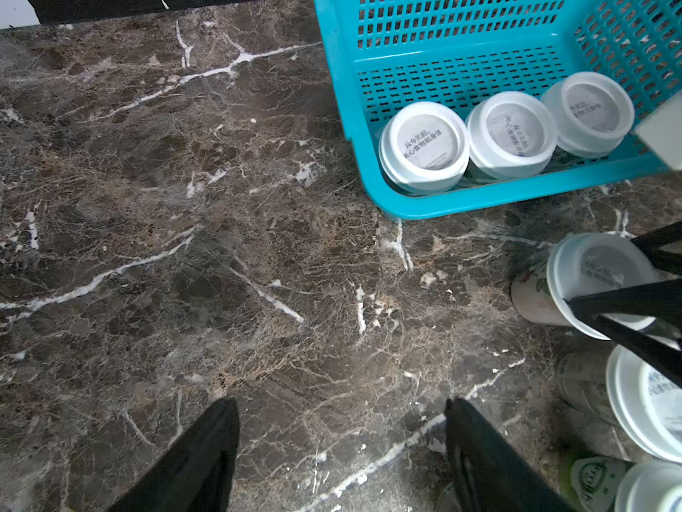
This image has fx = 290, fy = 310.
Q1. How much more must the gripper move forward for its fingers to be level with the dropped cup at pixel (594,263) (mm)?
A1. 112 millimetres.

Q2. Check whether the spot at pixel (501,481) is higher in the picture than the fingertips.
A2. No.

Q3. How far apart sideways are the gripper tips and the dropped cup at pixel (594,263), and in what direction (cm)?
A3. Right by 17.7 centimetres.

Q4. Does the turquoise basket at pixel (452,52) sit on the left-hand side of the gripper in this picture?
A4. No.

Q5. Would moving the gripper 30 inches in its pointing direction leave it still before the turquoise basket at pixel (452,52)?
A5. No.

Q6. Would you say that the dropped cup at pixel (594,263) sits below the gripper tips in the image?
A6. No.

